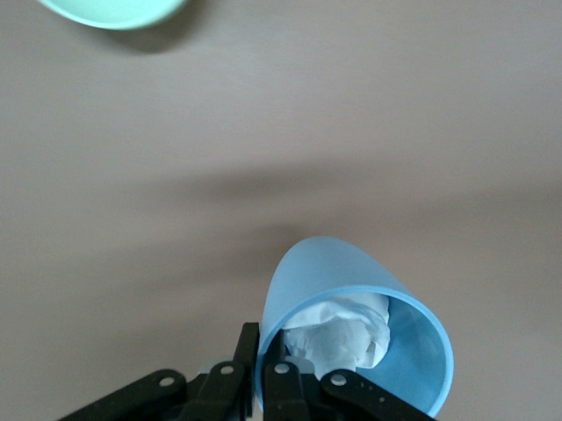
<question>How far is the spot at pixel <472, 310> beyond the spot at pixel <57, 103> as seen from the camera? Answer in a sentence.</question>
<answer>Depth-wise, the spot at pixel <472, 310> exceeds the spot at pixel <57, 103> by 4.3 in.</answer>
<question>Find the difference in distance from the camera, the spot at pixel <244, 270> versus the spot at pixel <109, 96>. Answer in a sentence.</question>
<answer>The camera's distance to the spot at pixel <244, 270> is greater than its distance to the spot at pixel <109, 96> by 2.3 in.</answer>
<question>Nearer to camera: the spot at pixel <216, 324>, or the spot at pixel <252, 122>? Answer in a sentence.</question>
<answer>Of the two, the spot at pixel <216, 324> and the spot at pixel <252, 122>, the one nearest the camera is the spot at pixel <252, 122>.</answer>
<question>I'd like the distance from the camera to the spot at pixel <137, 292>. Answer in a sentence.</question>
<answer>The distance from the camera to the spot at pixel <137, 292> is 13.6 in.</answer>
<question>Taking depth into account, what's the distance between the spot at pixel <109, 96> and the spot at pixel <216, 324>? Answer in a sentence.</question>
<answer>The direct distance between the spot at pixel <109, 96> and the spot at pixel <216, 324> works out to 9.7 in.</answer>
